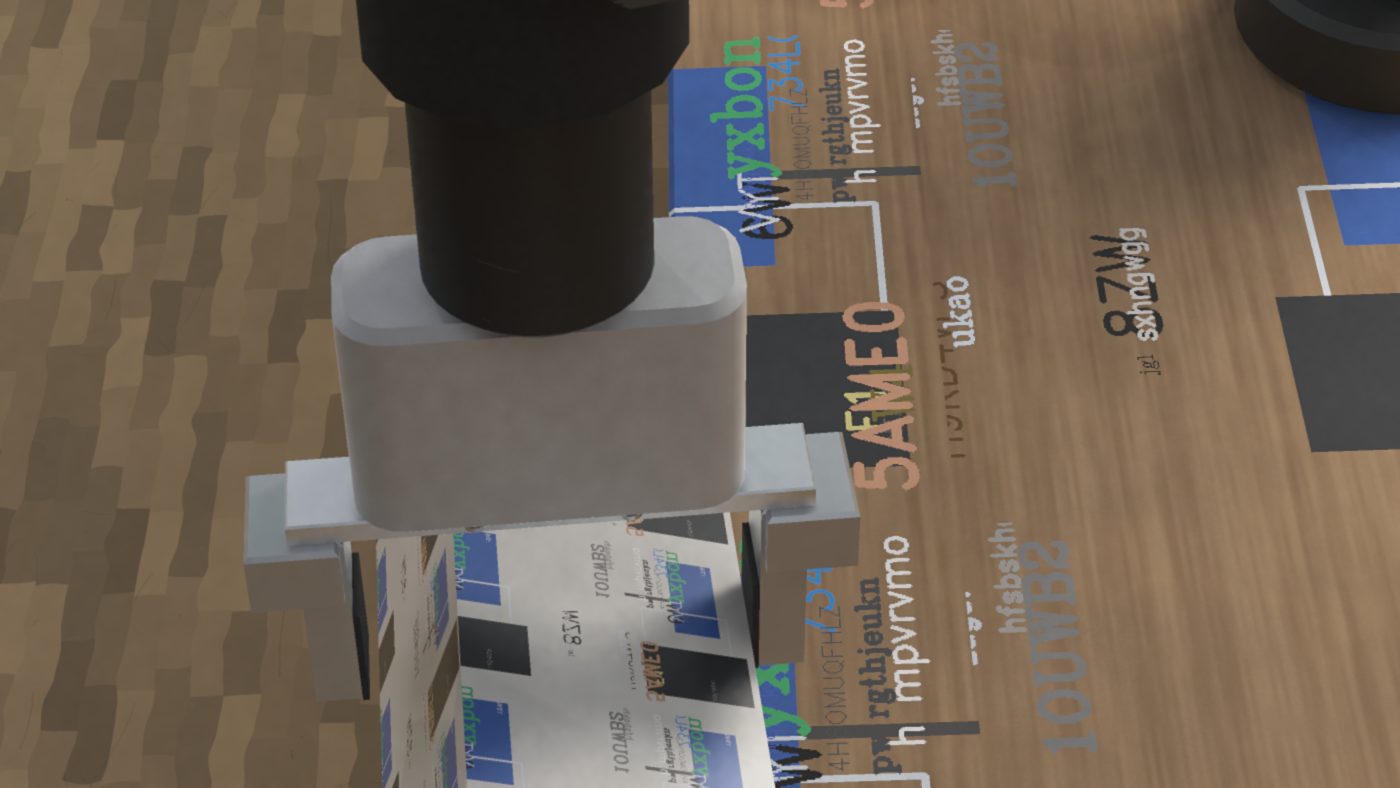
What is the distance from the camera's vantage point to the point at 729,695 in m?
0.62

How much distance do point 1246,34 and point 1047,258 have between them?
13.3cm

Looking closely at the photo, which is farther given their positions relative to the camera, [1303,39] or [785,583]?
[1303,39]

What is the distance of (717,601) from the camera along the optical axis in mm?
640

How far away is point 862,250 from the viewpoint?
0.91m

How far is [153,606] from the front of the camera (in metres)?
1.66

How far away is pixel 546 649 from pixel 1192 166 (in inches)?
16.09

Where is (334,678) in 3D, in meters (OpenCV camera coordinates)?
(-0.084, 0.065, 0.624)

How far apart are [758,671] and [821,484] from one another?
0.19m

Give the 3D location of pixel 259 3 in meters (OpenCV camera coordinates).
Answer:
(-0.336, -0.298, 2.077)

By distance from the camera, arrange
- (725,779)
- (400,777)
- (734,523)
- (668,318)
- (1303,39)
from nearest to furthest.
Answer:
1. (668,318)
2. (725,779)
3. (400,777)
4. (734,523)
5. (1303,39)

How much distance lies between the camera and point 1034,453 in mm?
846

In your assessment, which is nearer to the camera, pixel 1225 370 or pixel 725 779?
pixel 725 779

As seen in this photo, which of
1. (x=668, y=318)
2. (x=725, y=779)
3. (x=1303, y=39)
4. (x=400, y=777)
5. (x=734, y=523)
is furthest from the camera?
(x=1303, y=39)

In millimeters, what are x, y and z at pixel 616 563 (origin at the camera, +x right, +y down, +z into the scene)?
(-20, 40, 638)

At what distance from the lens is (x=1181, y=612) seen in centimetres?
80.0

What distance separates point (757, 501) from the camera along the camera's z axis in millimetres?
600

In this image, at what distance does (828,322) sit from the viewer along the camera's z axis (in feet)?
2.92

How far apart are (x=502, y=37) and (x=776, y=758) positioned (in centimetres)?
33.1

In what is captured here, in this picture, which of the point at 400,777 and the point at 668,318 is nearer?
the point at 668,318

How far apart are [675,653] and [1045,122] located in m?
0.39

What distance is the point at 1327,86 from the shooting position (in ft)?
3.12

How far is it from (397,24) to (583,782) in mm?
177
